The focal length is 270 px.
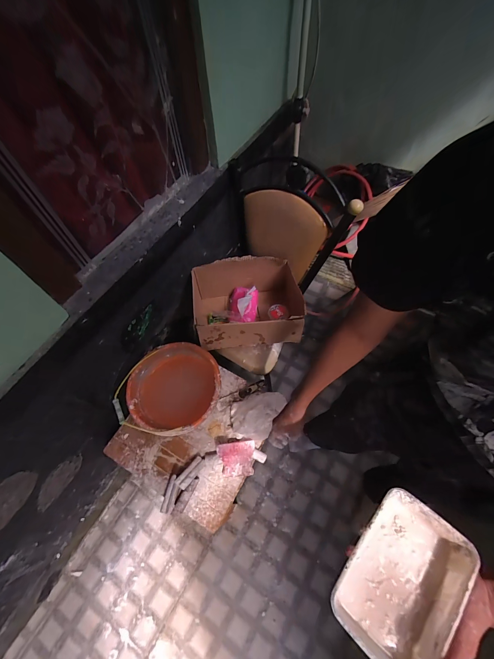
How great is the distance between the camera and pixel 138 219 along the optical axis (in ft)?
2.37

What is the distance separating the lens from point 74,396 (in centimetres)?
71.5

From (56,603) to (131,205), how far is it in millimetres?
1463

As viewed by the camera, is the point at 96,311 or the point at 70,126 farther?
the point at 96,311

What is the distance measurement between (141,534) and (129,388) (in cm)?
75.8

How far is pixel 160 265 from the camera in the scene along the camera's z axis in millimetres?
775

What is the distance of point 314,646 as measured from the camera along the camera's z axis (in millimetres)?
966

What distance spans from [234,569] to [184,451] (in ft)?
1.98

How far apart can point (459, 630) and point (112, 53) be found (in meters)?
0.96

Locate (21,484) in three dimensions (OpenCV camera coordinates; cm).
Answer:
(-57.7, 39.5, 70.0)

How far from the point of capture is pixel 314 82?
30.68 inches

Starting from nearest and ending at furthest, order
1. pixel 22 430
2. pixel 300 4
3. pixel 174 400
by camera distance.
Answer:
pixel 300 4 → pixel 22 430 → pixel 174 400

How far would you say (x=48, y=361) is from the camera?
0.61 meters

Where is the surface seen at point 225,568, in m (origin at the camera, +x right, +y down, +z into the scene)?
(-0.084, 0.948, 1.087)

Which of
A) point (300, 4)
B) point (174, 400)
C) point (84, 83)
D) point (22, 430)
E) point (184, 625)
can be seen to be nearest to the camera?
point (84, 83)

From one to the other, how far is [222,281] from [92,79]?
2.022ft

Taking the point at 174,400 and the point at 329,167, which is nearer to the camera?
the point at 174,400

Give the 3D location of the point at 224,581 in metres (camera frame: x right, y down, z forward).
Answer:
(-0.089, 0.982, 1.066)

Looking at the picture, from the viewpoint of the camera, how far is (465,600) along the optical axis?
307 millimetres

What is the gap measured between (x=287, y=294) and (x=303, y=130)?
1.844 feet

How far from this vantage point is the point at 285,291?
1.03 meters

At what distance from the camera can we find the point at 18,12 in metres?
0.39

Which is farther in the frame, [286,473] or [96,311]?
[286,473]
